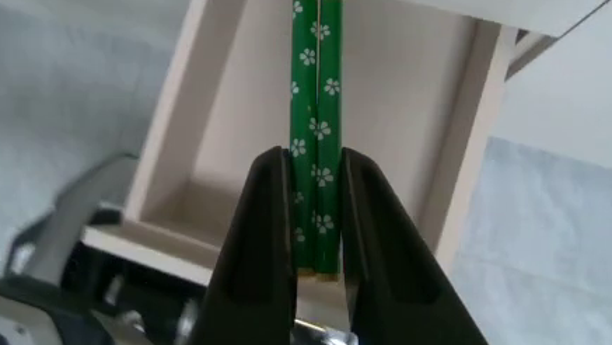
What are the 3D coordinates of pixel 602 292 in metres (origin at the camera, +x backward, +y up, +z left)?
(-0.965, -0.244, -0.604)

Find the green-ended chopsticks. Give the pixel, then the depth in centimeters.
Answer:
(318,66), 14.2 centimeters

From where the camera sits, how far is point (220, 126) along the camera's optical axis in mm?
644

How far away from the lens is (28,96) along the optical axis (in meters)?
1.032

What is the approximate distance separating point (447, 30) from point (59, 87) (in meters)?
0.852

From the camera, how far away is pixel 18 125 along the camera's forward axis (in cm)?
103.4

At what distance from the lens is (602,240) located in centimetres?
95.4

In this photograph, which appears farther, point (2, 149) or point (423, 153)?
point (2, 149)

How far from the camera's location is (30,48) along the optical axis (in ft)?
3.401

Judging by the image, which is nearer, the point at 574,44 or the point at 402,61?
the point at 574,44

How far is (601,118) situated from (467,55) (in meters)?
0.206

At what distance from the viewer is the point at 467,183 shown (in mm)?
500

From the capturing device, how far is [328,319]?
1.532 feet

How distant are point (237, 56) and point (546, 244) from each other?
2.410 feet

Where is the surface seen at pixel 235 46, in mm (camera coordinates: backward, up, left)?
(-643, 177, 99)

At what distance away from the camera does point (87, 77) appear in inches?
40.22

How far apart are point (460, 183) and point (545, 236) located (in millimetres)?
571

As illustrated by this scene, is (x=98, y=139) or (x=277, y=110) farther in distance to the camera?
(x=98, y=139)
